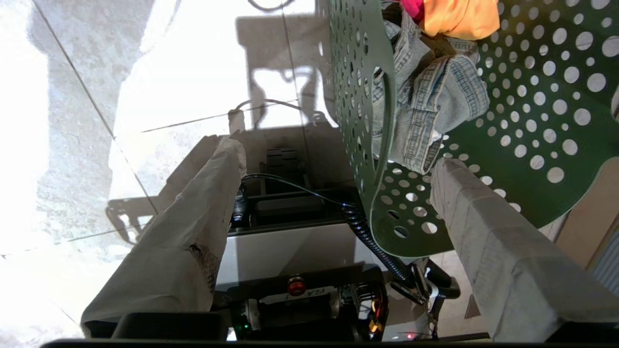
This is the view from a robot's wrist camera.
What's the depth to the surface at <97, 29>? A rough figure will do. 495 mm
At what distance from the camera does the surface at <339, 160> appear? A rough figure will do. 714 mm
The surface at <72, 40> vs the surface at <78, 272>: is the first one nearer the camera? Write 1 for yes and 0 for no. 1
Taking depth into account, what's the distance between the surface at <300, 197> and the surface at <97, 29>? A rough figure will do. 419 mm
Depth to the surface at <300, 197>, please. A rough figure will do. 458 mm
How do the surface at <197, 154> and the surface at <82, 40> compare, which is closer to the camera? The surface at <82, 40>
